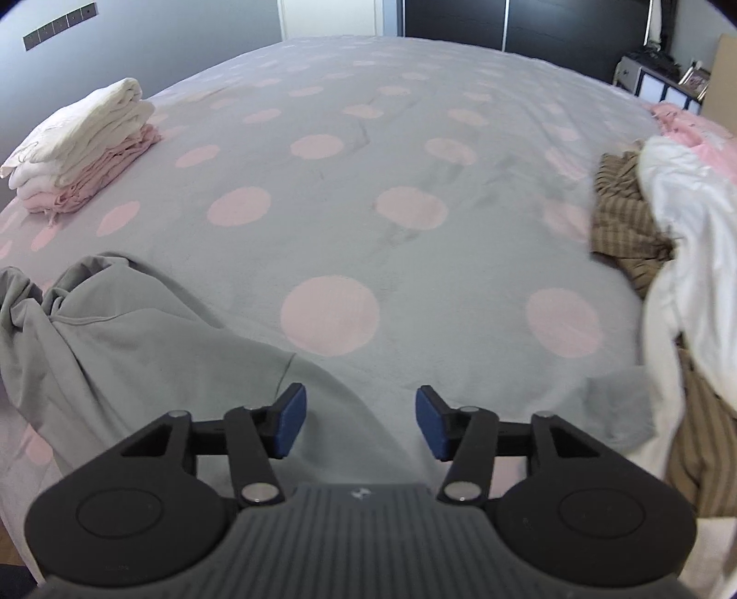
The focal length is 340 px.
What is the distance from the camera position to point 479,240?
299 millimetres

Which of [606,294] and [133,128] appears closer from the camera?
[606,294]

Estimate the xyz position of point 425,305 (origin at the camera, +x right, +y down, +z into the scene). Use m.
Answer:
(0.047, -0.004, 0.255)

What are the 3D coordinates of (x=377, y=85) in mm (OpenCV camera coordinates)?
(32, -466, 607)

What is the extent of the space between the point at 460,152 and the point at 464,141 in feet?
0.126

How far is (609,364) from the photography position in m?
0.212

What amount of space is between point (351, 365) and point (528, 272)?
171 millimetres

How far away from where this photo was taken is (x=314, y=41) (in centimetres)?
111.8

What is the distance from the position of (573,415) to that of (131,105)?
0.703 metres

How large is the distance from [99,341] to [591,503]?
235mm

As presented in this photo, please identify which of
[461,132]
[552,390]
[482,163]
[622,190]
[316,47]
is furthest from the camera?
[316,47]

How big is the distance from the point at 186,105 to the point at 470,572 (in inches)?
35.95

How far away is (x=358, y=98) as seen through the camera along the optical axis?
1.808ft

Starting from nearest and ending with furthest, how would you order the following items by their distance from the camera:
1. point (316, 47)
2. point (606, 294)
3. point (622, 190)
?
point (606, 294) → point (622, 190) → point (316, 47)

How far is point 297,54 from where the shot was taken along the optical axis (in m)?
0.923

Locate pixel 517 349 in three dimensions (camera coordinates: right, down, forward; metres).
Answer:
(0.111, 0.027, 0.228)

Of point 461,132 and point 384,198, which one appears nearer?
point 384,198

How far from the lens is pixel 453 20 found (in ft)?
5.223

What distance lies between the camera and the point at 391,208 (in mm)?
330

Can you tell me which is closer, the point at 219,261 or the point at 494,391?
the point at 494,391

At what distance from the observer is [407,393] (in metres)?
0.213

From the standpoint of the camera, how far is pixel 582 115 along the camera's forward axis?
0.554 metres

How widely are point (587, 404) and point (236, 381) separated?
8.57 inches
